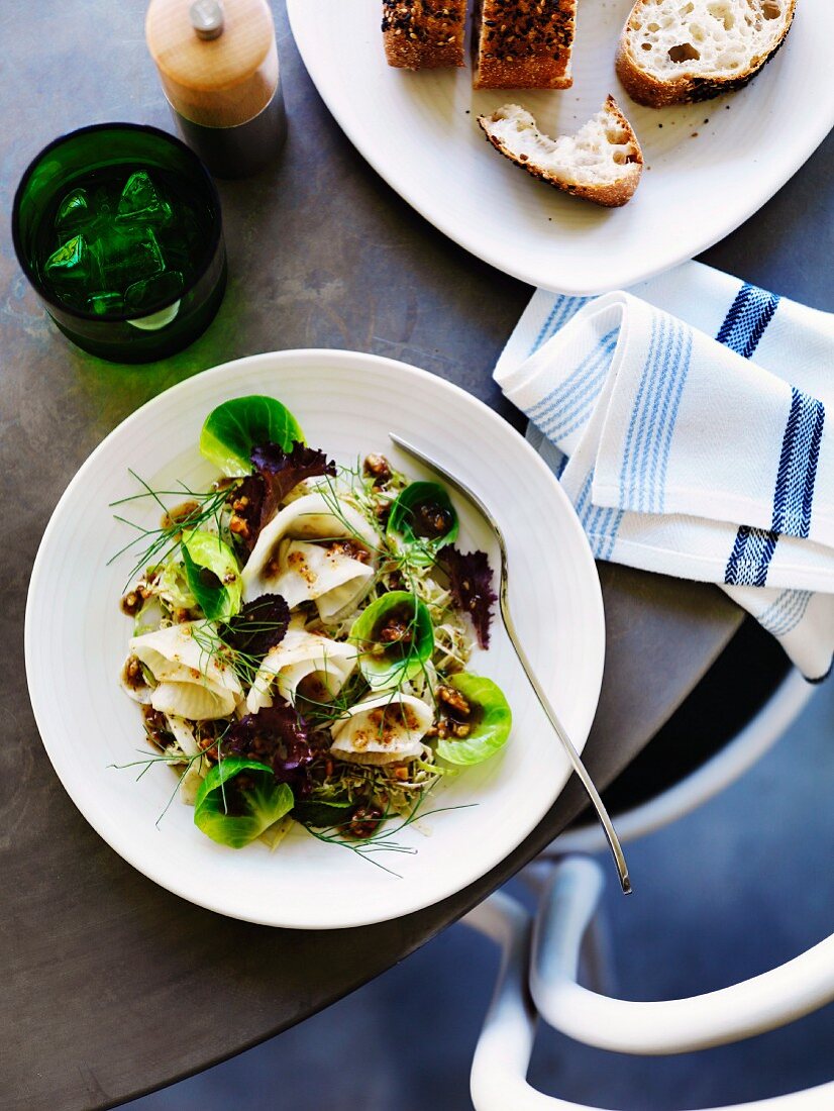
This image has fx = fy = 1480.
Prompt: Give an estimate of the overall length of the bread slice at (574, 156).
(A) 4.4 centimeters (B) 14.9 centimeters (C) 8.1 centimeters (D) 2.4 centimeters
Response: C

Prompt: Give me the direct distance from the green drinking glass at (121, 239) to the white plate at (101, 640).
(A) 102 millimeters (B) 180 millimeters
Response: B

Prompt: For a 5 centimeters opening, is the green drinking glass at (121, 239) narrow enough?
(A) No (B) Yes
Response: A

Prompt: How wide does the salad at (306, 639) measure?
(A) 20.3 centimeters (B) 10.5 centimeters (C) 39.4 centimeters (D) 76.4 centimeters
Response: A

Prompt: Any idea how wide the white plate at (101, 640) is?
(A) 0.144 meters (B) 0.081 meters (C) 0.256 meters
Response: C

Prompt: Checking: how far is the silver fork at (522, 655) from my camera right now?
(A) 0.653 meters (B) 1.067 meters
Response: A

